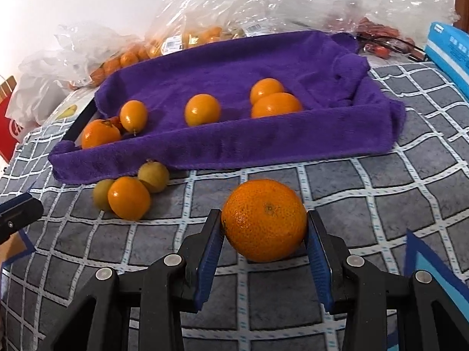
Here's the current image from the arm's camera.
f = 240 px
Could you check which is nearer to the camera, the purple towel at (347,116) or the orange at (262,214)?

orange

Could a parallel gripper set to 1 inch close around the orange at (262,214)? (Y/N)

N

